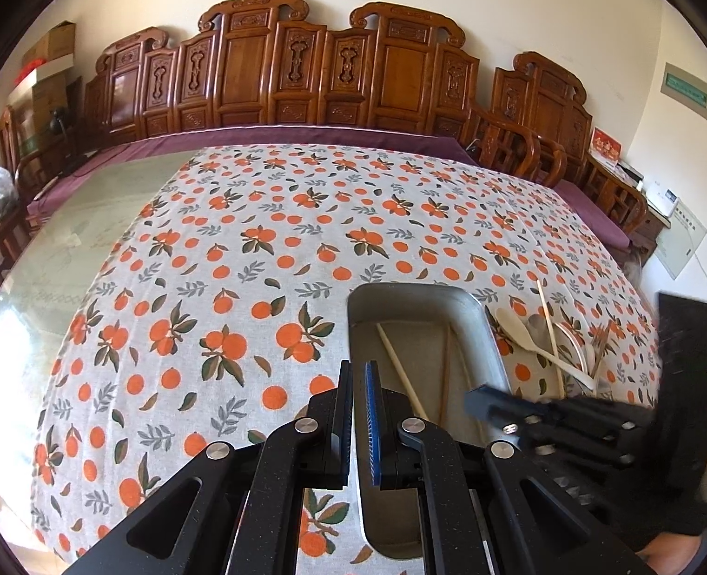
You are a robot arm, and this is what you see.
Which is closer: the metal tray at x=360, y=303, the point at x=410, y=451?
The point at x=410, y=451.
Work out how far the fork at x=600, y=340 is from the camera's viewpoint.
Approx. 295 mm.
Estimate depth: the wooden spoon at x=516, y=333.
Approx. 288 mm.
What depth would a depth sensor at the camera report for the tablecloth at x=249, y=270?
Approx. 311 mm.
What depth would a depth sensor at the camera report for the point at x=258, y=429?
Approx. 197 mm.
Tell me the distance between the point at x=237, y=74 and the wooden spoon at x=516, y=333.
Approx. 1397 mm.
